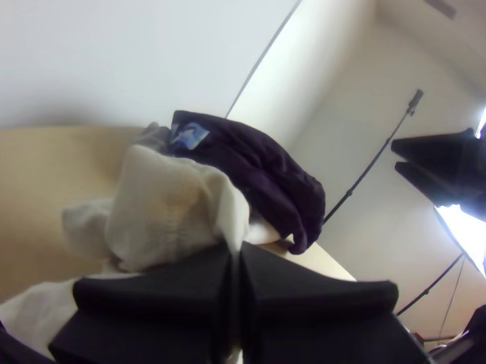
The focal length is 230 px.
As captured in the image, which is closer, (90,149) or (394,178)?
(90,149)

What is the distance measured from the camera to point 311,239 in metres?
0.38

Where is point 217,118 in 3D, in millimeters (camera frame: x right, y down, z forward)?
(-45, -113, 399)

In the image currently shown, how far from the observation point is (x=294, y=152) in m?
1.67

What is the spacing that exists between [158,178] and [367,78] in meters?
1.67

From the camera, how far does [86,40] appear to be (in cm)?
32.5

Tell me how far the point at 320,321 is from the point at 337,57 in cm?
155.7

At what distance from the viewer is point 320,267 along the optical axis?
400mm

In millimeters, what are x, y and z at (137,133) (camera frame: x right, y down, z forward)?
(-215, -100, 434)

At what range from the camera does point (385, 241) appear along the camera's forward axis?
133.3cm

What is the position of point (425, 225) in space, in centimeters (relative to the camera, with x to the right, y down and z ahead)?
(120.6, 27.7, 116.5)

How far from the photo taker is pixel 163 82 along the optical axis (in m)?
0.57

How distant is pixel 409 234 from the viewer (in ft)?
4.04

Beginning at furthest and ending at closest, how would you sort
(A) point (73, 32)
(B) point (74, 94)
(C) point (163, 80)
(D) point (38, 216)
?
1. (C) point (163, 80)
2. (B) point (74, 94)
3. (A) point (73, 32)
4. (D) point (38, 216)

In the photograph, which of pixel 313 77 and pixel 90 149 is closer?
pixel 90 149

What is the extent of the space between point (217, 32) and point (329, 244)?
1.51 m

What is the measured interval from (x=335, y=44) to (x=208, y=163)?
1.24 m

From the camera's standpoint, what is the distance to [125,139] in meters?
0.40

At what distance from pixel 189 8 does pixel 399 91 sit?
1.41 meters

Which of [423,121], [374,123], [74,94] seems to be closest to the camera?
[74,94]

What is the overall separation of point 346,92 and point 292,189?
1387mm

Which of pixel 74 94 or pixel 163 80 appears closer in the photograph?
pixel 74 94

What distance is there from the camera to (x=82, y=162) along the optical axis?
281mm
